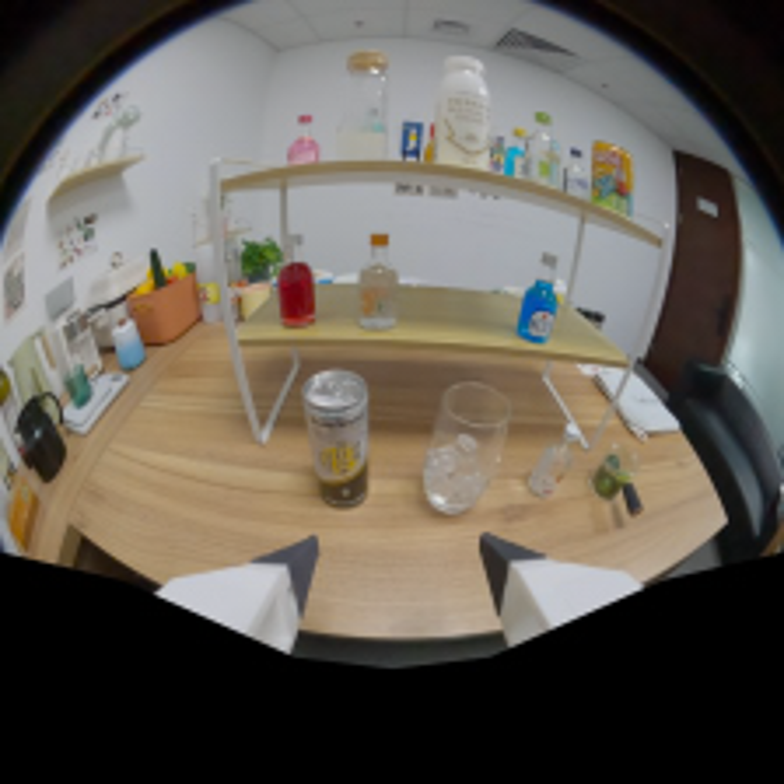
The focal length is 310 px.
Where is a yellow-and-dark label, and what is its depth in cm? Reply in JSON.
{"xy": [337, 439], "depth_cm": 25.0}
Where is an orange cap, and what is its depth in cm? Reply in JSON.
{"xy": [379, 239], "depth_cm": 26.4}
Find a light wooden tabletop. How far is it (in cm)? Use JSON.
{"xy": [194, 491], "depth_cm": 30.8}
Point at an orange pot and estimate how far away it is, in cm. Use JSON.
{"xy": [166, 309], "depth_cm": 56.9}
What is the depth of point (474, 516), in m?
0.314
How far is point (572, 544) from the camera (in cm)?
27.4
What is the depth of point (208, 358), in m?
0.564
